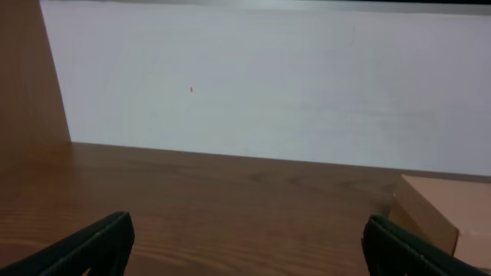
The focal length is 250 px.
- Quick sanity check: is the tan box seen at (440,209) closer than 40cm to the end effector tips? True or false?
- true
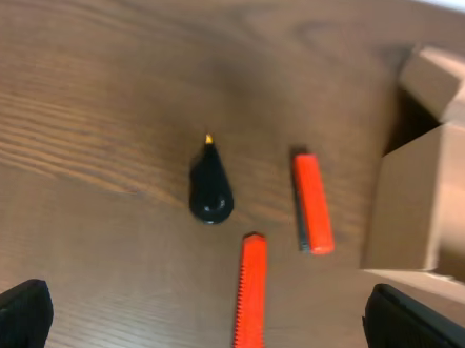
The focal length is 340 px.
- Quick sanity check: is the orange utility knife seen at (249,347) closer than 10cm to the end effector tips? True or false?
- false
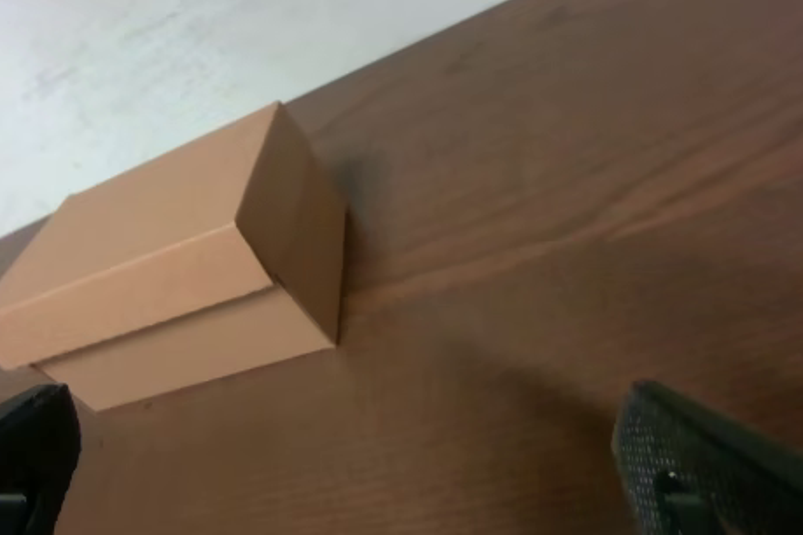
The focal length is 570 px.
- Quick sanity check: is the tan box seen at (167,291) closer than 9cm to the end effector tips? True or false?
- false
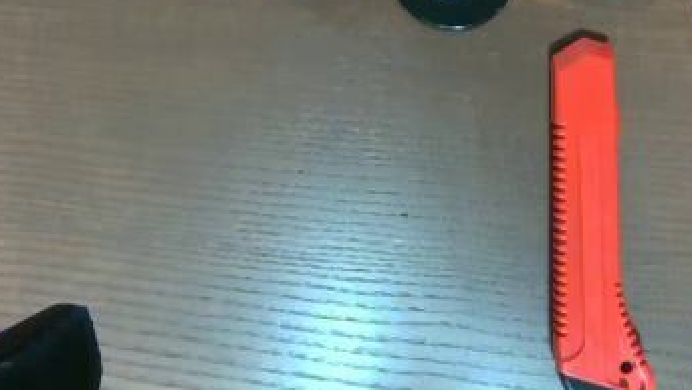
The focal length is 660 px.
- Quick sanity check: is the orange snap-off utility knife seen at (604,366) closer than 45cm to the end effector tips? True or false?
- true
